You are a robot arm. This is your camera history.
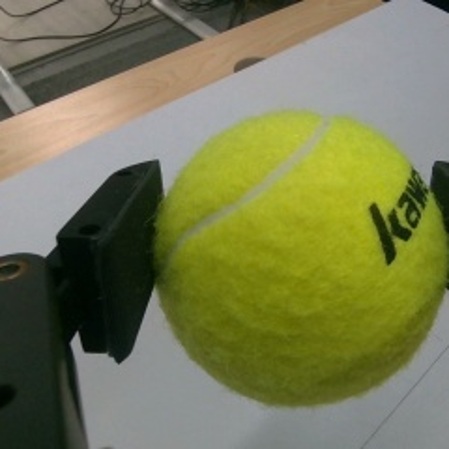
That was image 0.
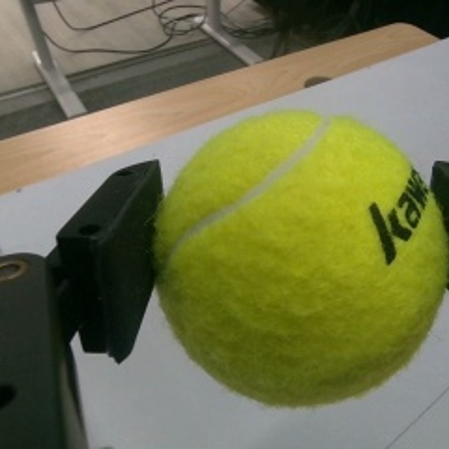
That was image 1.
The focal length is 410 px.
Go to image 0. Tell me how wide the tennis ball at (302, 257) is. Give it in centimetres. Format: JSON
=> {"answer_cm": 6.6}
